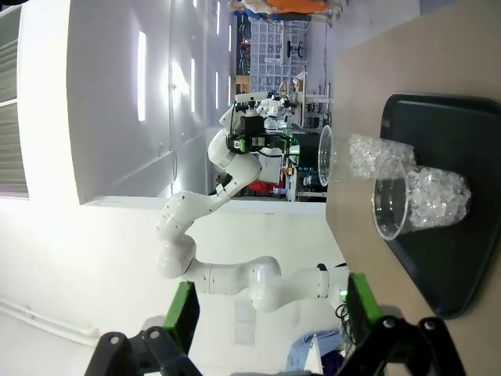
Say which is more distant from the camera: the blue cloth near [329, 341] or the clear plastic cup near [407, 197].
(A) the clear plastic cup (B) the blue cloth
(B)
